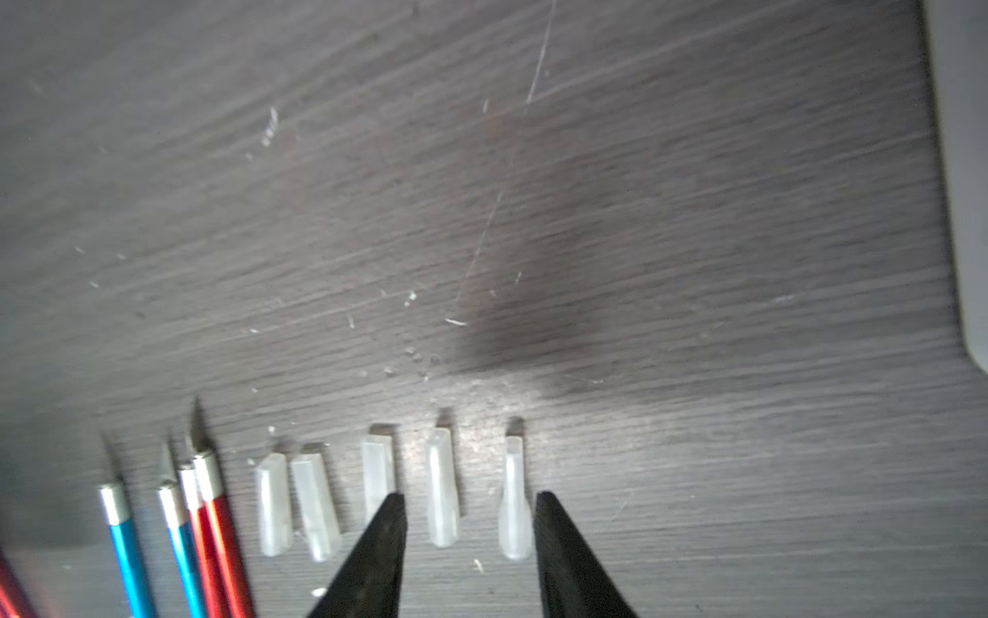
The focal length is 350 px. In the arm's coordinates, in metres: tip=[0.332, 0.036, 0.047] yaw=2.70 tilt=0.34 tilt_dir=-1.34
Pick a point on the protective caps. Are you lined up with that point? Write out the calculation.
Protective caps: pixel (376, 466)
Spot straight below the gripper: (501, 435)
Gap right in the image ≈ -0.049 m
Gap up in the image ≈ -0.015 m
Image right, in the arm's axes = (cos(yaw), sin(yaw)) = (cos(2.70), sin(2.70)) = (-0.904, 0.427)
Image up, in the arm's axes = (-sin(yaw), cos(yaw)) = (-0.427, -0.904)
Move = gap right × image right + gap up × image up = -0.049 × (-0.904, 0.427) + (-0.015) × (-0.427, -0.904) = (0.051, -0.007) m
Target = tip + move = (0.332, 0.036) + (0.051, -0.007) = (0.383, 0.029) m
Distance to move = √(0.051² + (-0.007)²) = 0.051 m
Lined up (within 0.02 m)? 0.051 ≥ 0.02, so no
